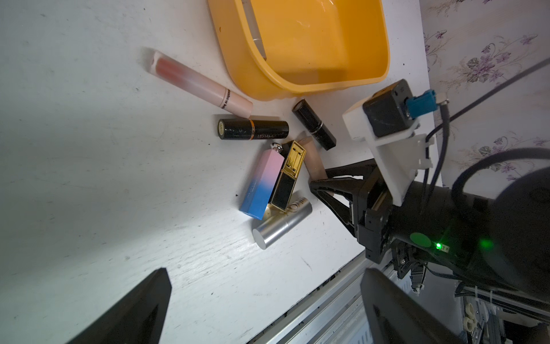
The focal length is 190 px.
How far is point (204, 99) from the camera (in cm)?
18.0
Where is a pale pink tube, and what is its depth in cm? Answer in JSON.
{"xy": [167, 68], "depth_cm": 15.7}
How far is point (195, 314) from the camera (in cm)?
17.3
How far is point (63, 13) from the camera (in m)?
0.13
